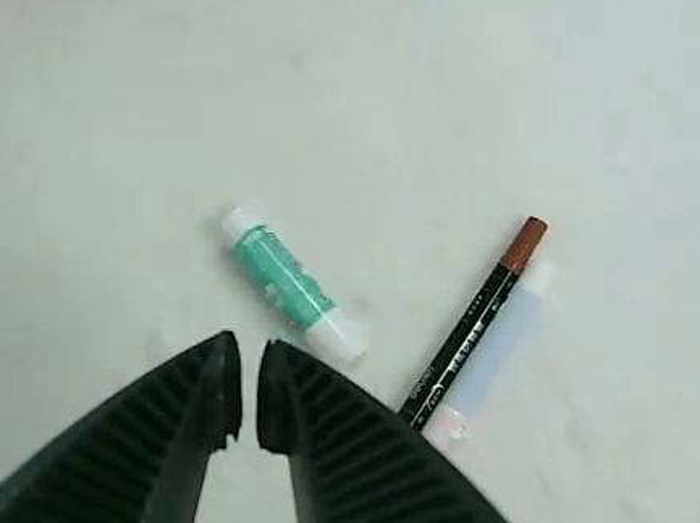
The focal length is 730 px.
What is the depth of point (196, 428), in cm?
11.7
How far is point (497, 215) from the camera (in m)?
0.31
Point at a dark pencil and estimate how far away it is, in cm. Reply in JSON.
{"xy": [492, 294], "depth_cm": 30.4}
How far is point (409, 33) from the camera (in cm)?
32.6
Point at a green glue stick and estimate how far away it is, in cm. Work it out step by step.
Pixel: (335, 338)
Edge pixels: (223, 216), (357, 361)
Size in the image = √((357 - 223)² + (361 - 216)²) = 197 px
Actual size ≈ 8.6 cm
Depth = focal length × actual size / size in the image = 730 × 8.6 / 197 = 31.9 cm
